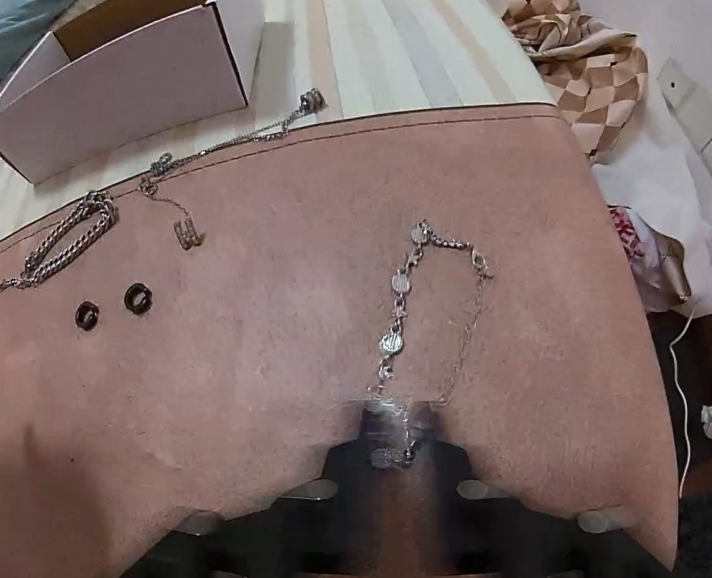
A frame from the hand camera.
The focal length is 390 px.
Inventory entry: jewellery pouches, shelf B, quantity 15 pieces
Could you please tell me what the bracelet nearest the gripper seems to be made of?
It seems to be made of silver-coloured metal.

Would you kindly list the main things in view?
In view are a pinkish mat, several silver-coloured chains, two small dark rings, an open white box, striped fabric, a checked cloth, a white cable and part of a dark gripper.

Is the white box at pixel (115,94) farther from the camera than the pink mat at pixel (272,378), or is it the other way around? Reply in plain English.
Between the white box at pixel (115,94) and the pink mat at pixel (272,378), the object deeper in the scene is the white box.

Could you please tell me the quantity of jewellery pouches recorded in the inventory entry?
The recorded quantity of jewellery pouches is 15 pieces.

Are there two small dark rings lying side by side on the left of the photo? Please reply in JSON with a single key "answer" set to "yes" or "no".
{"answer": "yes"}

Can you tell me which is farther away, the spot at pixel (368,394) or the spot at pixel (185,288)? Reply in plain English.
Between the spot at pixel (368,394) and the spot at pixel (185,288), the more distant from the lens is the spot at pixel (185,288).

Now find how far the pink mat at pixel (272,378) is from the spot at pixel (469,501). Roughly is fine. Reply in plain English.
distance from the spot at pixel (469,501) to the pink mat at pixel (272,378) is roughly 82 mm

